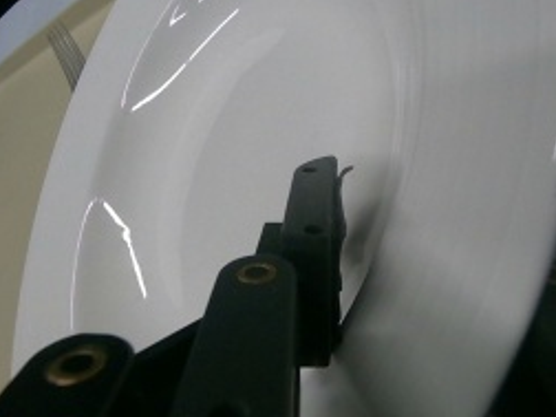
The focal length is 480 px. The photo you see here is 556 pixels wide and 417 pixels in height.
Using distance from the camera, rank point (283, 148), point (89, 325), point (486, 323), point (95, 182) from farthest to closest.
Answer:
1. point (95, 182)
2. point (89, 325)
3. point (283, 148)
4. point (486, 323)

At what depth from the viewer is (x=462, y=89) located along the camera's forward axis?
0.067 meters

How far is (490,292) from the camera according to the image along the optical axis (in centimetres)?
6.0

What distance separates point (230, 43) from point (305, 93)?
50 mm

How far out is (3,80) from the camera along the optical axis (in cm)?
48.8

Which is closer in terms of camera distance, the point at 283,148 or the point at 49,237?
the point at 283,148

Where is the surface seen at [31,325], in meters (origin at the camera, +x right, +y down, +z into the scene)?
(-0.088, 0.042, 0.186)

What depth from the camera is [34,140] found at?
364 mm

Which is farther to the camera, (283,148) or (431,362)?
(283,148)

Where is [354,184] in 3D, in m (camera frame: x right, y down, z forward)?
(0.018, -0.006, 0.108)

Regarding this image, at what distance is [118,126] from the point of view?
19.9cm

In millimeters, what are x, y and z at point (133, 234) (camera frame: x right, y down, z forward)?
(-54, 10, 192)

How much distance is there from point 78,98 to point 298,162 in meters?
0.124

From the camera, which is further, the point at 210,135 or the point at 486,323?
the point at 210,135

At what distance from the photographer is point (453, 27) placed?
0.233 feet

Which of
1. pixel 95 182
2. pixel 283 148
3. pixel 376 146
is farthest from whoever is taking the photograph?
pixel 95 182

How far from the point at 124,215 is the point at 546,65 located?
16.8 centimetres

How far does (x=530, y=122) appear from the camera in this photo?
0.187ft

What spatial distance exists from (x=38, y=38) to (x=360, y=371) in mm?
406

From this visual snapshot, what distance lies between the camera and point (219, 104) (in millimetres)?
182

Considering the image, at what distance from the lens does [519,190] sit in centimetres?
5.7
